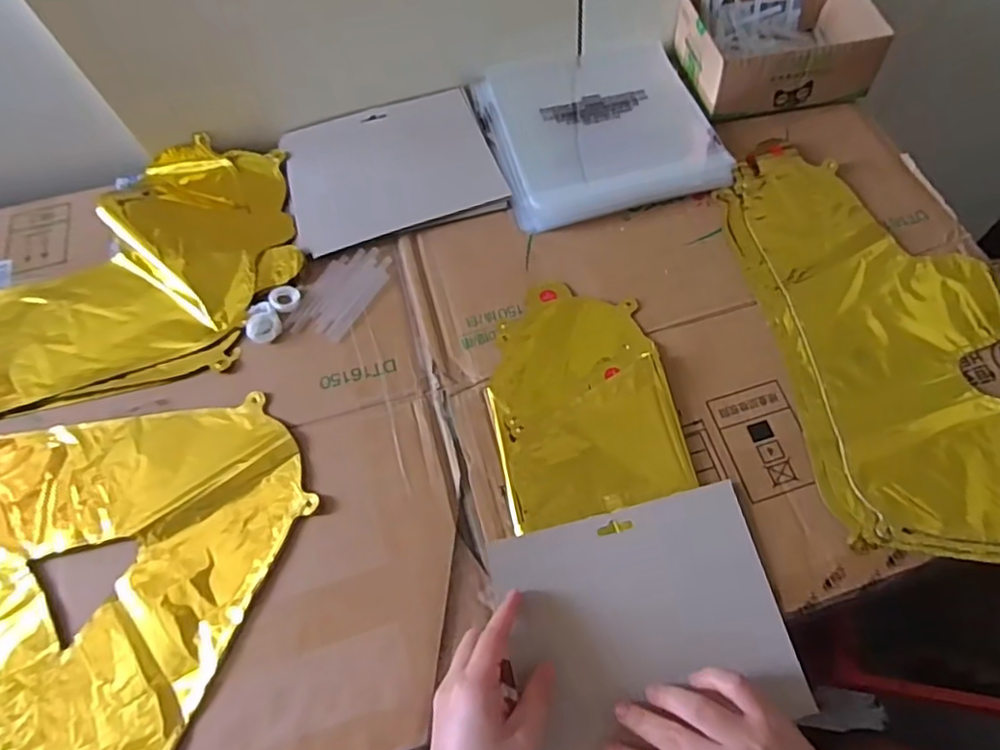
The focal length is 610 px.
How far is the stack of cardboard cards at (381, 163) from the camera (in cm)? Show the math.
Edge pixels: (290, 212), (492, 152)
Physical size ≈ 20.8 cm
Size in pixels = √((492 - 290)² + (212 - 152)²) = 211 px
Distance = focal length · physical size / size in pixels = 610 · 20.8 / 211 = 60.1 cm
